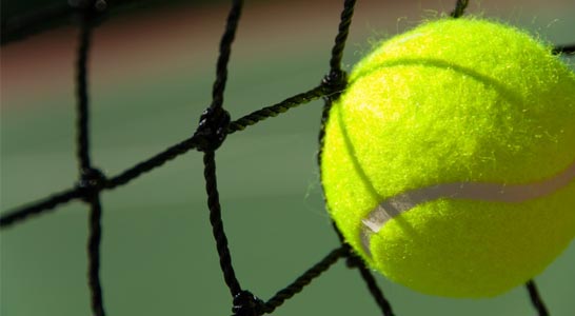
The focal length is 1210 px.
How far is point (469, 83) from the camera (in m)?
0.290
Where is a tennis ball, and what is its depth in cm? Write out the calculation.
Pixel: (455, 159)
Opposite edges: (440, 294), (470, 18)
Size in the image = √((470 − 440)² + (294 − 18)²) = 278 px
Real size ≈ 6.7 cm
Distance from the camera = focal length × real size ÷ size in the image = 1210 × 6.7 ÷ 278 = 29.2 cm
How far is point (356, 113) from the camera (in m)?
0.300
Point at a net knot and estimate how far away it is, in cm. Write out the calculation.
Pixel: (212, 129)
Opposite edges: (203, 151), (220, 107)
Size in the image = √((220 − 203)² + (151 − 107)²) = 47 px
Real size ≈ 1.1 cm
Distance from the camera = focal length × real size ÷ size in the image = 1210 × 1.1 ÷ 47 = 28.3 cm
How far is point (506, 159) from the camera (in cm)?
28.5
